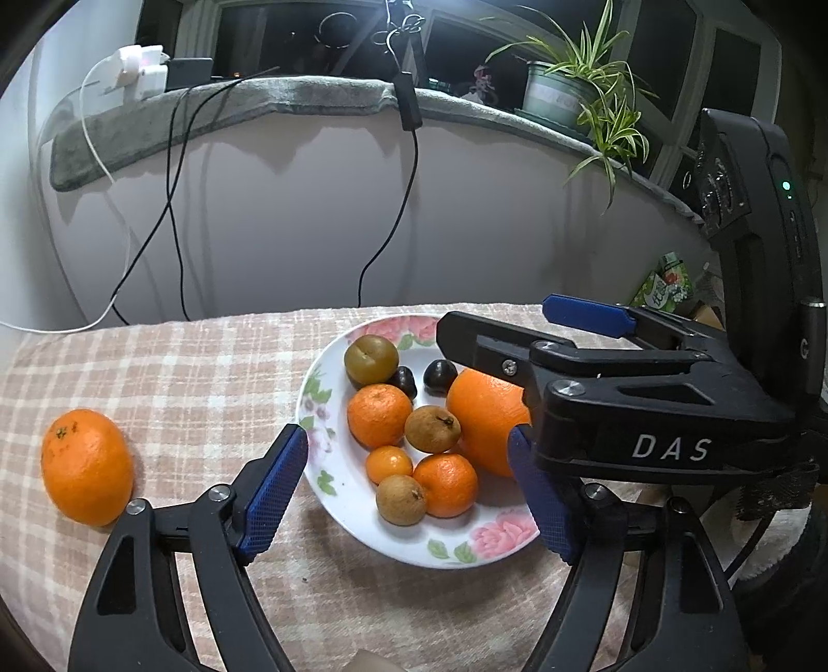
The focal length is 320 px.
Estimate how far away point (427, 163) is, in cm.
34.2
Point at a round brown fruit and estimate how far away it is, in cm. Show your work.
Location: (372, 357)
Endpoints: (344, 363), (398, 355)
Size in the image = sqrt((398 - 344)**2 + (363 - 355)**2) = 55 px
True size ~ 3.4 cm
Depth = focal length * true size / size in the image = 320 * 3.4 / 55 = 19.8 cm
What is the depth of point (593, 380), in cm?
6.1
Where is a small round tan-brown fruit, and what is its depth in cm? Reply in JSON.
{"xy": [401, 498], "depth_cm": 13.8}
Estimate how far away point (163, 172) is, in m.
0.239
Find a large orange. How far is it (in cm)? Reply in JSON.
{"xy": [487, 405], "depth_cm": 16.7}
